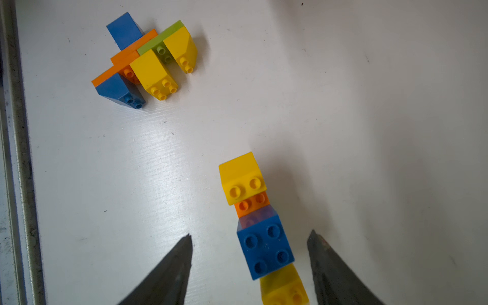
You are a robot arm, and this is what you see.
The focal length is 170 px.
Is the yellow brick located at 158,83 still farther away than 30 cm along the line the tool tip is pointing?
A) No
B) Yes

A) No

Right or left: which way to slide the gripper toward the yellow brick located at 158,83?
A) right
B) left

B) left

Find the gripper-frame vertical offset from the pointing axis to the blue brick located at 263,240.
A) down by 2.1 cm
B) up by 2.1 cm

A) down by 2.1 cm

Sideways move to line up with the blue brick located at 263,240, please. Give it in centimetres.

Right by 1.1 cm

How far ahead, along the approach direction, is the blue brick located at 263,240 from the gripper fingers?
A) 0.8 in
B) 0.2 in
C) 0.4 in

A) 0.8 in

